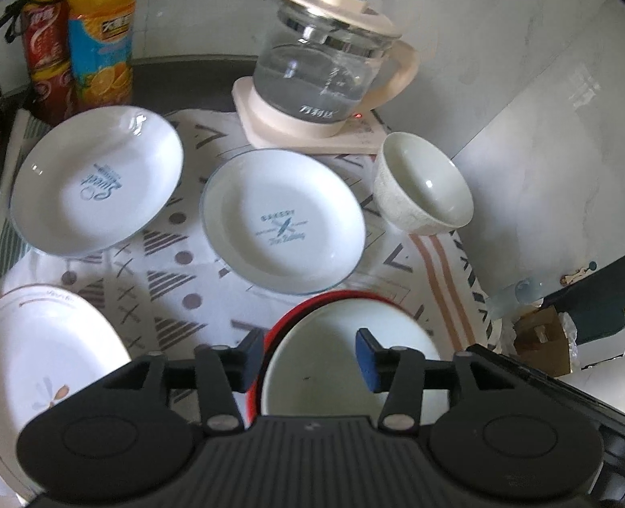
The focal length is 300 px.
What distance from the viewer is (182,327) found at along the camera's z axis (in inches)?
9.70

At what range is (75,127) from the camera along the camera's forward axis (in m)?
0.251

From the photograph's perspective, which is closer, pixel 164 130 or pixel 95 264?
pixel 95 264

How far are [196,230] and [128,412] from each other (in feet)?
0.847

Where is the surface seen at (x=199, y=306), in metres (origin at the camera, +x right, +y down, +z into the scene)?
(-0.104, 0.047, 0.260)

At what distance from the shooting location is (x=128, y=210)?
271 millimetres

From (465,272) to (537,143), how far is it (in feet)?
2.128

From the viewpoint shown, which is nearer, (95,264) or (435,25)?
(95,264)

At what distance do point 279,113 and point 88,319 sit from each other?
0.307 meters

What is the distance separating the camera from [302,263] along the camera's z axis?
318mm

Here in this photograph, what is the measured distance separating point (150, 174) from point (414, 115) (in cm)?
65.6

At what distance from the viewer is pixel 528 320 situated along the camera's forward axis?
3.598 ft

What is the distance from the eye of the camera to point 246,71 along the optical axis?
40.1cm

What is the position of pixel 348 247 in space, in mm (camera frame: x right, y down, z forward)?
(39, -7, 326)

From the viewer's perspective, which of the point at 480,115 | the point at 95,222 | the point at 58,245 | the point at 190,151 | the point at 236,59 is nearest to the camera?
the point at 58,245

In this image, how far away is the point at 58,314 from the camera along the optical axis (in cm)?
18.8

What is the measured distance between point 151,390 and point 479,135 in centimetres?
110.4

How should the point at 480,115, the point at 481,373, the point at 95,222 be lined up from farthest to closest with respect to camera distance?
the point at 480,115, the point at 95,222, the point at 481,373

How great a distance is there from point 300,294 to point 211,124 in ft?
0.818

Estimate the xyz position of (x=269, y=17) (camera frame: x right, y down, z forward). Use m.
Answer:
(-0.063, -0.352, 0.342)

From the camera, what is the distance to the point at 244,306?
0.276 metres

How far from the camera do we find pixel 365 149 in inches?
16.40

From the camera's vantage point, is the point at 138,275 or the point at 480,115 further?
the point at 480,115
